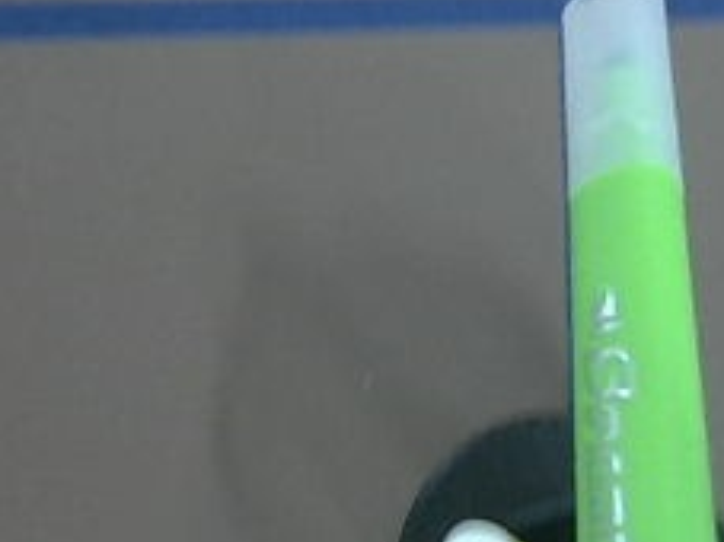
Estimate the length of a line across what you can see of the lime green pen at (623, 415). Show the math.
Actual span ≈ 1.5 cm
Edge pixels: (575, 419), (703, 411)
Span in the image = √((703 − 575)² + (419 − 411)²) = 128 px
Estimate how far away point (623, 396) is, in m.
0.177
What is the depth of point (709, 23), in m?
0.405
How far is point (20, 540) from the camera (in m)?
0.383
